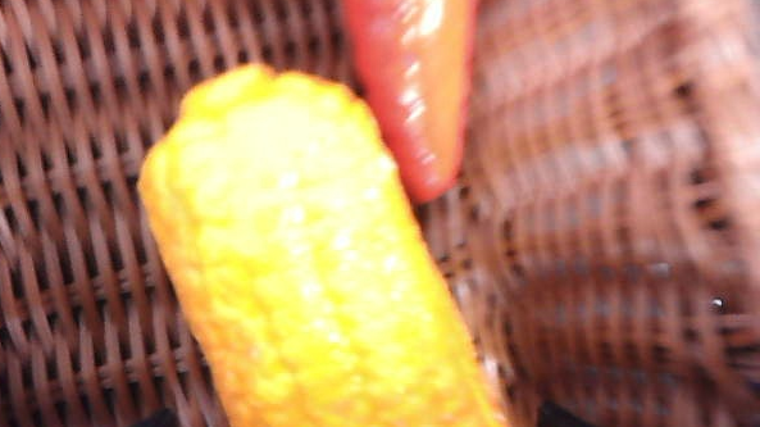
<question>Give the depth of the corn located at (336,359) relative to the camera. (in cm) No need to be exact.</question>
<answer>9</answer>
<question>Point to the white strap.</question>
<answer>not in frame</answer>
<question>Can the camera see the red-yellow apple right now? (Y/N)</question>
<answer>N</answer>
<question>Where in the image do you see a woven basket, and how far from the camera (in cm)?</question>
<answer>(579,231), 12 cm</answer>
